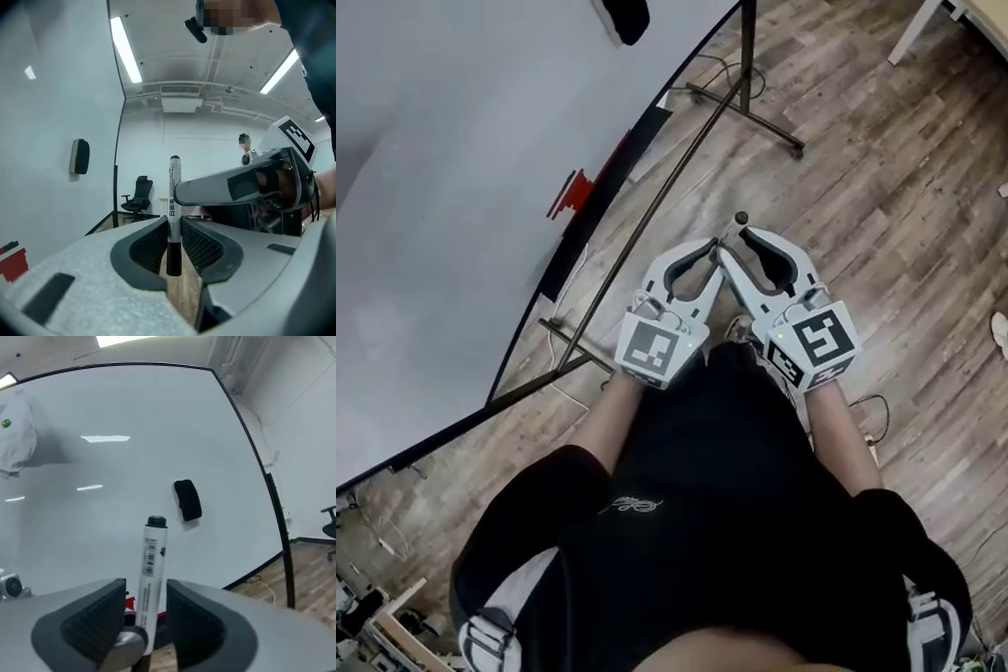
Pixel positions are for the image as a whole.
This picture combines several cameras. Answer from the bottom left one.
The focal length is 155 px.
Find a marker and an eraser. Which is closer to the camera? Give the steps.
Marker: at (151, 581), depth ≈ 10.2 cm
Eraser: at (188, 498), depth ≈ 40.8 cm
Depths: 10.2 < 40.8
Closer to the camera: marker
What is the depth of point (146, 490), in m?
0.425
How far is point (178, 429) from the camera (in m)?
0.485
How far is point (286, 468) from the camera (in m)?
1.970
